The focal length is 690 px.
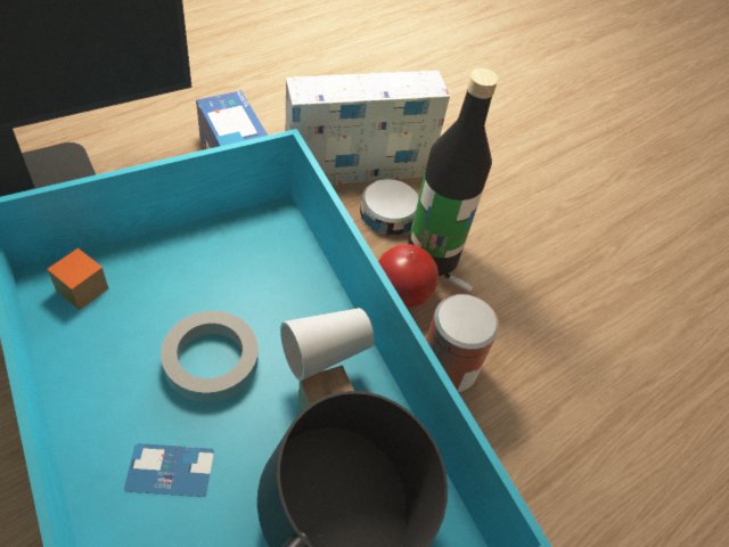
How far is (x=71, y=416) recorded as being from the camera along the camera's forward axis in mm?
766

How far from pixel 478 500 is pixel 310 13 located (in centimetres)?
97.3

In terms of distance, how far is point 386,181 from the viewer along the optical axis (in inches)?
39.50

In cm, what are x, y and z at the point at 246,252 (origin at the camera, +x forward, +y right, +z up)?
(93.6, -16.1, 2.9)

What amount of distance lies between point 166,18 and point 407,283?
17.47 inches

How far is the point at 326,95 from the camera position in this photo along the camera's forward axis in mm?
921

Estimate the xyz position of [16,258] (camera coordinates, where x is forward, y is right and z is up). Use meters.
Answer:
(0.867, -0.439, 0.019)

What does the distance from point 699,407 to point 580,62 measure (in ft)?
2.37

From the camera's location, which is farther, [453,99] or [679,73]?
[679,73]

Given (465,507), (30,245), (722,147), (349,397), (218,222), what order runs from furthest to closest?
(722,147) → (218,222) → (30,245) → (465,507) → (349,397)

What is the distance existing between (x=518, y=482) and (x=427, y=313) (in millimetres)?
243

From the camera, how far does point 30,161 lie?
3.238ft

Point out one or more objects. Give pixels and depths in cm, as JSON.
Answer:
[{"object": "bottle", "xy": [456, 178], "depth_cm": 80.4}, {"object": "can", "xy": [463, 337], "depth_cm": 75.8}]

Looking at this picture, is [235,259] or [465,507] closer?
[465,507]

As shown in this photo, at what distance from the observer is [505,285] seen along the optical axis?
953 mm

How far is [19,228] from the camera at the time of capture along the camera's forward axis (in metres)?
0.83

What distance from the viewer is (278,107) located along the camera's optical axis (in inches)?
44.61

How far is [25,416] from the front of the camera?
0.64m
